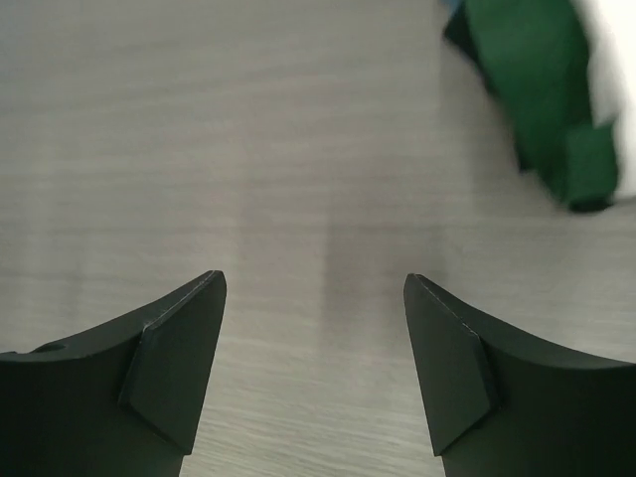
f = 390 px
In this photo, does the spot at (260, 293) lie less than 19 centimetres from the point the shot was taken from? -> no
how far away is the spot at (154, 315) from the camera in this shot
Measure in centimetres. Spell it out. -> ten centimetres
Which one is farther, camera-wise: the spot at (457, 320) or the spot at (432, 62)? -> the spot at (432, 62)
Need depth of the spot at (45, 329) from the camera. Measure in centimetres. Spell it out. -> thirty-three centimetres
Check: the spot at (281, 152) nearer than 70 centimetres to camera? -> yes
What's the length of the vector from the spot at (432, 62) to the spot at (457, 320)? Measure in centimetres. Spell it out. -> twenty centimetres
